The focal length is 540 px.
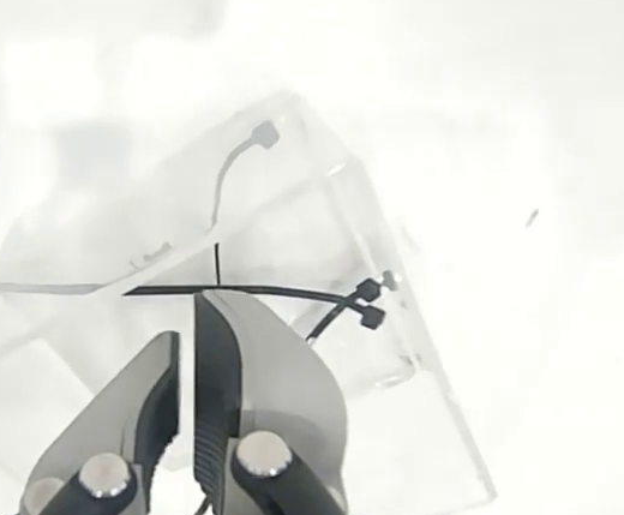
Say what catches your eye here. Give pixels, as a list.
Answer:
- clear plastic box [397, 408]
- thin black zip tie [219, 268]

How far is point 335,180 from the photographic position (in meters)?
0.13

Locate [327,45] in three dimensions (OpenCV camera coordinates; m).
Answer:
(0.001, -0.041, 0.117)

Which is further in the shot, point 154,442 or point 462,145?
point 462,145

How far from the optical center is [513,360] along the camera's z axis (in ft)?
0.55

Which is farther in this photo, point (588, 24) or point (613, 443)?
point (613, 443)

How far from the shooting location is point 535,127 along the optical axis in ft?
0.44

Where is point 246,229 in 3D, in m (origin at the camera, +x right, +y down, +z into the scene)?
(-0.017, -0.006, 0.131)

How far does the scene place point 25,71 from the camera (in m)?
0.10

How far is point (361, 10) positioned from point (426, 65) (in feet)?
0.06

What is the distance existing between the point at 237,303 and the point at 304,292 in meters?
0.03

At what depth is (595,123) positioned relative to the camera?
13.8 centimetres

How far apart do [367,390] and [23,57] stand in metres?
0.12

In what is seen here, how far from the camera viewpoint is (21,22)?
100 millimetres

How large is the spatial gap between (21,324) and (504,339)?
0.439 ft

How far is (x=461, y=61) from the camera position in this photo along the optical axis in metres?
0.12

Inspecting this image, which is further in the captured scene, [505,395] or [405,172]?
[505,395]

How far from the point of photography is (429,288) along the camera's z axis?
0.494 ft
